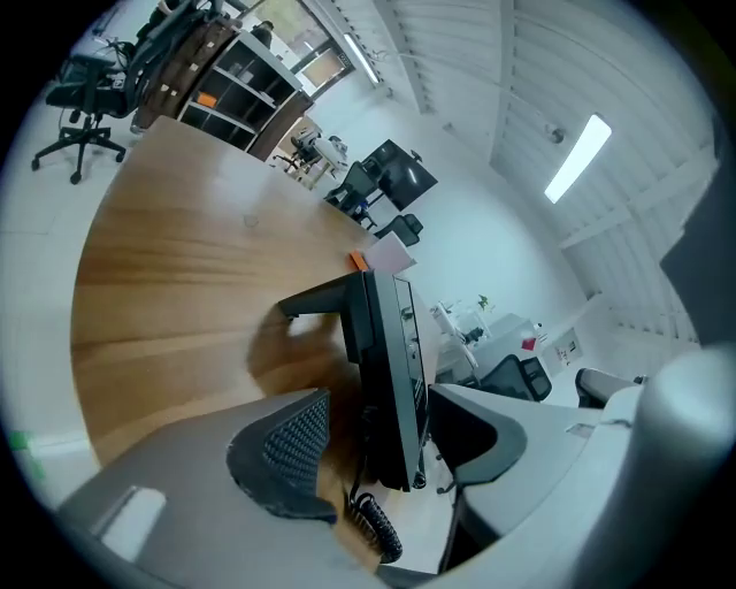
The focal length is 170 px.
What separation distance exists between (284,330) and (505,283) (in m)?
2.50

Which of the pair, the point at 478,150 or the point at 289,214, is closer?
the point at 289,214

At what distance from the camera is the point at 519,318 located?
153.1cm

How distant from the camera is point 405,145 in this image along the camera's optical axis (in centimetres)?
229.2

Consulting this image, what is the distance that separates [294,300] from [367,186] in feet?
6.63

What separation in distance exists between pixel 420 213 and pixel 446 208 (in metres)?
0.37

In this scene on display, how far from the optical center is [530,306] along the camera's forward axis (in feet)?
5.73

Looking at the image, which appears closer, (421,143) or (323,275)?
(323,275)

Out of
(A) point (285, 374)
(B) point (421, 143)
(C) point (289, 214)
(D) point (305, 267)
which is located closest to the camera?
(A) point (285, 374)

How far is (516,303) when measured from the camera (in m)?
1.82

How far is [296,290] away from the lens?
6.78 inches

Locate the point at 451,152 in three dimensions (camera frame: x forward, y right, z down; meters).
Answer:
(2.052, 1.230, -2.181)

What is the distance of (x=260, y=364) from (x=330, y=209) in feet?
1.61

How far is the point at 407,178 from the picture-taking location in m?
2.03

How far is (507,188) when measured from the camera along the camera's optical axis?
1.79m

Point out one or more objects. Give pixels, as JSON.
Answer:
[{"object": "coiled cord", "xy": [376, 528]}]

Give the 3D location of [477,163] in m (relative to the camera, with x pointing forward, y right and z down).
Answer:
(1.924, 1.561, -1.919)

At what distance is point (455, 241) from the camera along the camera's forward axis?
209.3 centimetres
